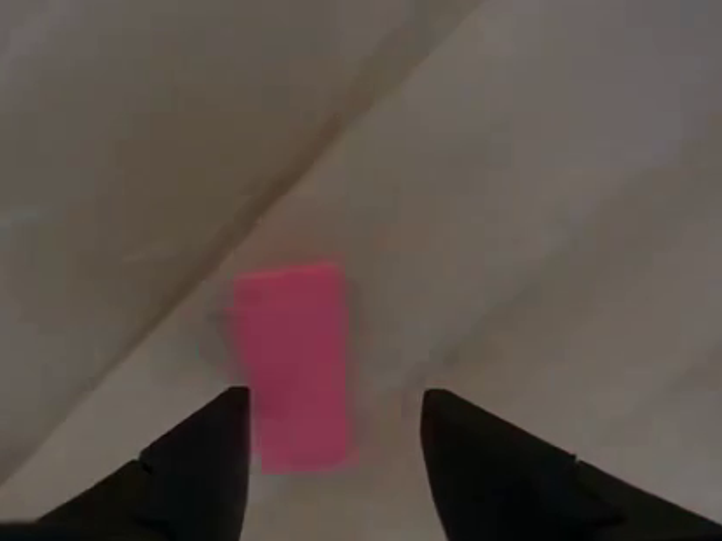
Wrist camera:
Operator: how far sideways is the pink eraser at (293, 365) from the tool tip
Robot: left 10 millimeters
